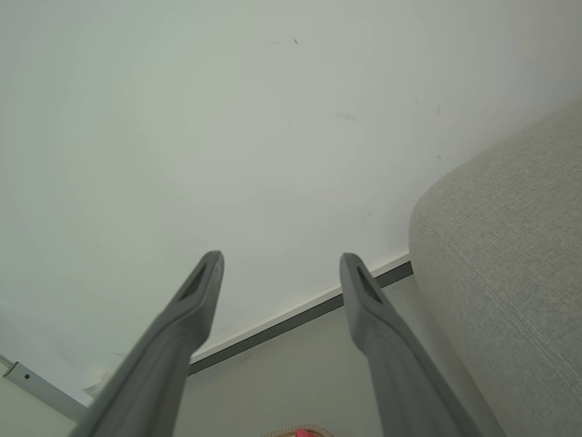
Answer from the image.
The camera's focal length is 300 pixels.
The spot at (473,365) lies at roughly 299 mm from the camera.
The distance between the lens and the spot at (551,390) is 192 mm.
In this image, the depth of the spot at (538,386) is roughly 202 mm.
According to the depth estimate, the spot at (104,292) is 776 mm from the camera.
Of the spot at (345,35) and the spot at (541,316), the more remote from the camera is the spot at (345,35).
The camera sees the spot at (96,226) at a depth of 694 mm.
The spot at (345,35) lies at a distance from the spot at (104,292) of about 835 mm.
